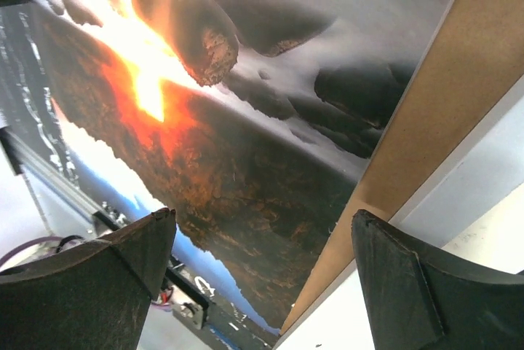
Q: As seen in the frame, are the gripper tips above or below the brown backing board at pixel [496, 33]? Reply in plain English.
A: The gripper tips appear below the brown backing board at pixel [496, 33] in the frame.
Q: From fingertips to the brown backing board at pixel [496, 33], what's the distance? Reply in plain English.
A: Distance from the fingertips to the brown backing board at pixel [496, 33]: 112 mm.
